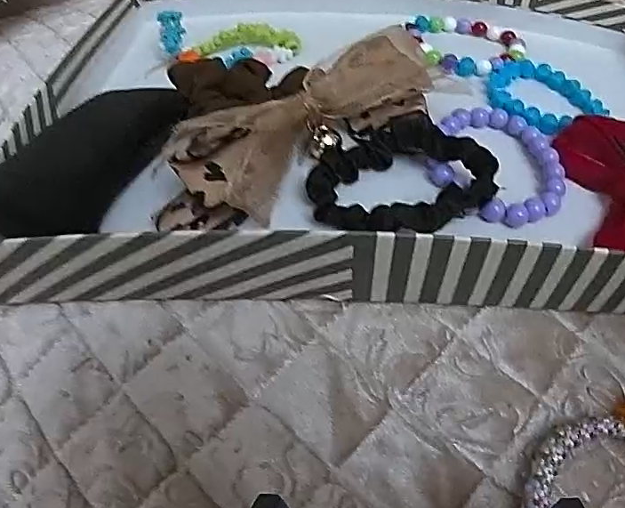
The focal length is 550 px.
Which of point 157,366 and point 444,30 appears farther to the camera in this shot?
point 444,30

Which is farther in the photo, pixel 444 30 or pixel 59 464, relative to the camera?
pixel 444 30

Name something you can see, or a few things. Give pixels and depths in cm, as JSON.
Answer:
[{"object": "quilted bedspread", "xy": [68, 437], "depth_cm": 15.8}, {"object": "black scrunchie", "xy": [402, 184], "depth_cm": 22.0}, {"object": "tan bow", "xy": [289, 126], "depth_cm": 20.7}]

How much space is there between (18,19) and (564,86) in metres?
0.446

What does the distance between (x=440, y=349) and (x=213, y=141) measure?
10.7cm

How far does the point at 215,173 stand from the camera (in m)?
0.198

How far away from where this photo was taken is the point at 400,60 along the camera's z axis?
22.7cm

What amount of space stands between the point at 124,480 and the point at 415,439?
0.292ft

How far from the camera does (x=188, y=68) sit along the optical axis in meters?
0.239

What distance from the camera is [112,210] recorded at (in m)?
0.220

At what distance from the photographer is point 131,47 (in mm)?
313

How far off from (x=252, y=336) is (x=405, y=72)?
5.08 inches

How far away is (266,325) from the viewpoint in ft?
0.596

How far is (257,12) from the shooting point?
1.083 ft

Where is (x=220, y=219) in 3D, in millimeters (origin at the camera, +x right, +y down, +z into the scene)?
(-35, -14, 204)

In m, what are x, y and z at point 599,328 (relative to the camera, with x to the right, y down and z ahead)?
(0.102, 0.024, 0.175)

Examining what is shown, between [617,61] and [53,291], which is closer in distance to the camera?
[53,291]

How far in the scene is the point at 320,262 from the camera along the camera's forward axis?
16.8 cm
